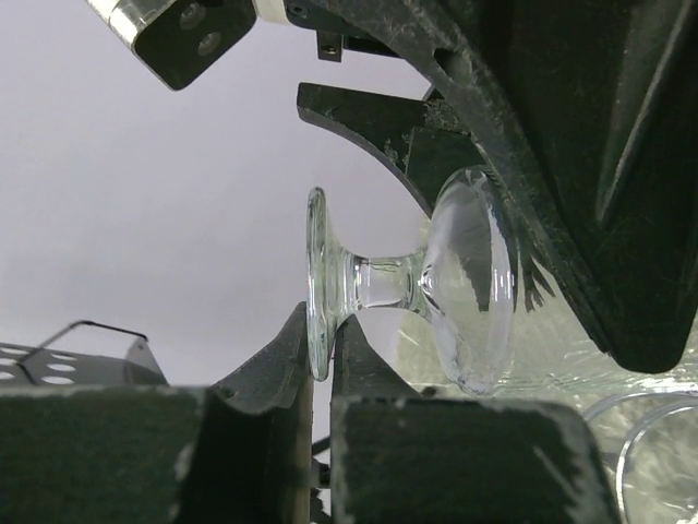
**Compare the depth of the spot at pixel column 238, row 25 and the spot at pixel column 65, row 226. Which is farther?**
spot at pixel column 65, row 226

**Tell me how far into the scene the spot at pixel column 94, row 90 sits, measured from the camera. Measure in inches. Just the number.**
21.8

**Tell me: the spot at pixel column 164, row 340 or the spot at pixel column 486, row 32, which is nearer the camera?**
spot at pixel column 486, row 32

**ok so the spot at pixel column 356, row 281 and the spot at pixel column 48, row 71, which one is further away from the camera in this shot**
spot at pixel column 48, row 71

